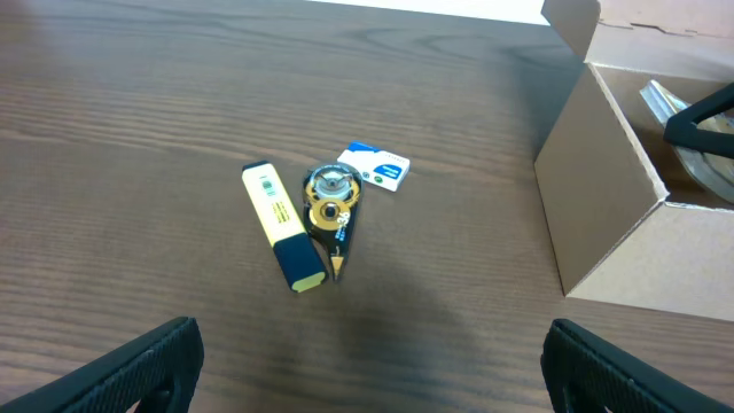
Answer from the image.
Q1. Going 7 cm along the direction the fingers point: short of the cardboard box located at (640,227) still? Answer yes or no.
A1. Yes.

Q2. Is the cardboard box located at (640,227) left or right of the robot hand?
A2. Right.

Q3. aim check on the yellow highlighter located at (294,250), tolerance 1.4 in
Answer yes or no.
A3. No.

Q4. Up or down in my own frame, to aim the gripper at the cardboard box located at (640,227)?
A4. Down.

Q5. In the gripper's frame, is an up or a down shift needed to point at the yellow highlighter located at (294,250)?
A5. Down.

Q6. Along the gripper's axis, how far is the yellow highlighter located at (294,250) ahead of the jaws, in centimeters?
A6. Approx. 13.3 cm.

